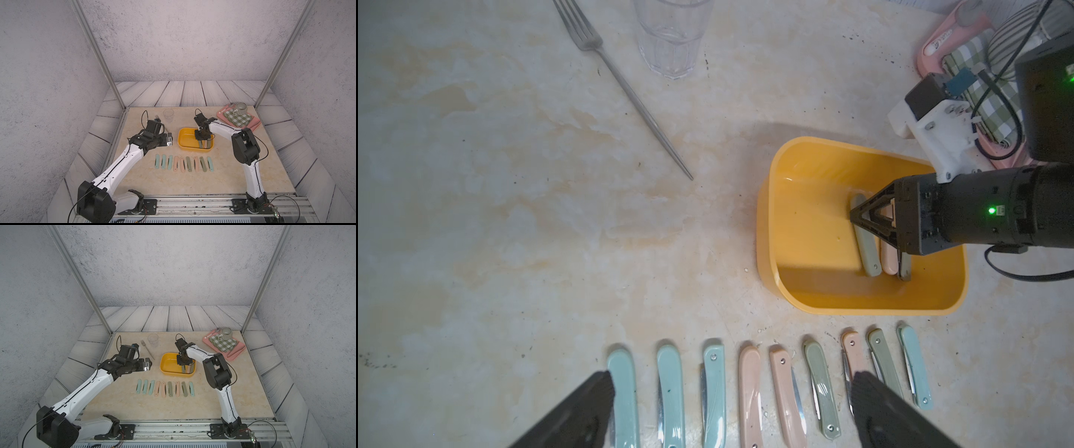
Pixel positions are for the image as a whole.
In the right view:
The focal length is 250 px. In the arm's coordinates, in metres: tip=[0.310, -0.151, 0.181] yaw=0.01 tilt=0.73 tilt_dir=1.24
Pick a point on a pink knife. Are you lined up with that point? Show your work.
Pink knife: at (888, 257)
Going straight down, the gripper lands at: (673, 319)
Gap right in the image ≈ 0.264 m
Gap up in the image ≈ 0.062 m
Image right, in the arm's axes = (cos(yaw), sin(yaw)) = (cos(0.01), sin(0.01)) = (1.000, 0.010)
Image up, in the arm's axes = (-sin(yaw), cos(yaw)) = (-0.010, 1.000)
Move = gap right × image right + gap up × image up = 0.264 × (1.000, 0.010) + 0.062 × (-0.010, 1.000) = (0.263, 0.065) m
Goal = tip + move = (0.310, -0.151) + (0.263, 0.065) = (0.573, -0.086) m
Length of the move = √(0.263² + 0.065²) = 0.271 m
Lined up (within 0.02 m)? 0.271 ≥ 0.02, so no
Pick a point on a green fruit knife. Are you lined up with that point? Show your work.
Green fruit knife: at (866, 248)
Going straight down, the gripper lands at: (673, 319)
Gap right in the image ≈ 0.231 m
Gap up in the image ≈ 0.072 m
Image right, in the arm's axes = (cos(yaw), sin(yaw)) = (cos(0.01), sin(0.01)) = (1.000, 0.010)
Image up, in the arm's axes = (-sin(yaw), cos(yaw)) = (-0.010, 1.000)
Move = gap right × image right + gap up × image up = 0.231 × (1.000, 0.010) + 0.072 × (-0.010, 1.000) = (0.230, 0.074) m
Goal = tip + move = (0.310, -0.151) + (0.230, 0.074) = (0.540, -0.077) m
Length of the move = √(0.230² + 0.074²) = 0.242 m
Lined up (within 0.02 m)? 0.242 ≥ 0.02, so no
